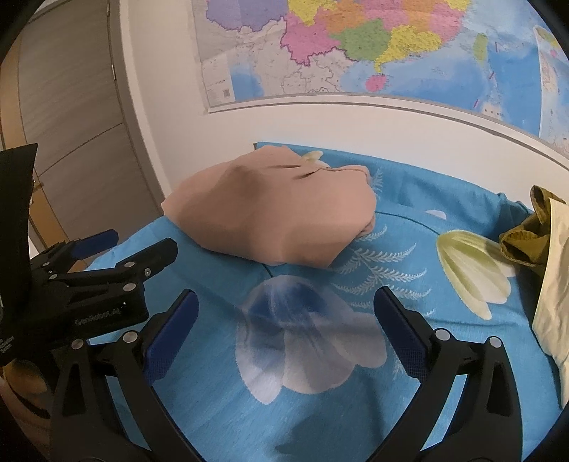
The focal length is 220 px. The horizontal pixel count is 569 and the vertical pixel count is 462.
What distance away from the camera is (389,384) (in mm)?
123

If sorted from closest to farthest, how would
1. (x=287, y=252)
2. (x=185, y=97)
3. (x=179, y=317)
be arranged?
(x=179, y=317)
(x=287, y=252)
(x=185, y=97)

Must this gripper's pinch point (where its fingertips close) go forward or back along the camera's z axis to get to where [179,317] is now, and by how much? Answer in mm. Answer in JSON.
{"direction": "back", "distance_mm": 46}

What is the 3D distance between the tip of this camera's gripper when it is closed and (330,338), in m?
0.075

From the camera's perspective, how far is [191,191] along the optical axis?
1.205 ft

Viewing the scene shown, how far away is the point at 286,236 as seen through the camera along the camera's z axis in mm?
214

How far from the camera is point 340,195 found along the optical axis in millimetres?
240

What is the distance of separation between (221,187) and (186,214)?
0.069 m

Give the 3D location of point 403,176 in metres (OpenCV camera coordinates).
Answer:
(0.191, -0.086, 0.309)

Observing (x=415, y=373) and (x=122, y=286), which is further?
(x=122, y=286)

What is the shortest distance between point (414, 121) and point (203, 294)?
37.0 centimetres

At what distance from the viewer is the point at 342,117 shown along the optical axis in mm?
339

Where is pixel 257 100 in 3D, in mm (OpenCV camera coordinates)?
(-60, -293, 433)

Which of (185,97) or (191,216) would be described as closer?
(191,216)

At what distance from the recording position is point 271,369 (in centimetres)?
15.3

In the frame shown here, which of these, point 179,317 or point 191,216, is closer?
point 179,317

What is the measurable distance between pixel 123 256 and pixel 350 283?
34.1 cm

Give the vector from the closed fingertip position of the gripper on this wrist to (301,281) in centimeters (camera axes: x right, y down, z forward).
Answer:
(1.7, 1.5, 8.9)

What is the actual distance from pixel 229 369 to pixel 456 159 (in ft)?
1.276

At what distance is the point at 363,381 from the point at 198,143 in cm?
78.6

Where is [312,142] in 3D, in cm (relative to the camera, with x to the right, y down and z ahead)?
(5.7, -17.5, 41.1)

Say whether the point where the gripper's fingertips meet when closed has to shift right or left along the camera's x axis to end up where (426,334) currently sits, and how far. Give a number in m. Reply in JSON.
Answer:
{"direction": "right", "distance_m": 0.053}

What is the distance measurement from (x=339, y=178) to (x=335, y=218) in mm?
81

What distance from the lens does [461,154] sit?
0.233m

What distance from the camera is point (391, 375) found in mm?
128

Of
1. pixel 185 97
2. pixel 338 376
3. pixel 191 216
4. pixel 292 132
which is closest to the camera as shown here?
pixel 338 376

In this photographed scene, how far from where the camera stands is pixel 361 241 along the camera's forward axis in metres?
0.251
